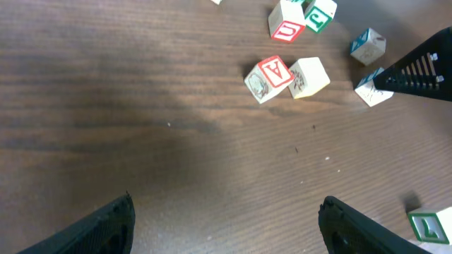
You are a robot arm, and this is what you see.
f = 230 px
1. In a left-right flipped copy of this picture, which side would the squared-up cube @ (269, 78) be on relative to the pale cube @ (372, 95), right or left?
[1] right
[2] left
1
2. Should a gripper that must stay clear of the squared-up cube @ (269, 78) avoid moving left from the pale cube @ (372, 95), as seen by the camera?
[1] yes
[2] no
1
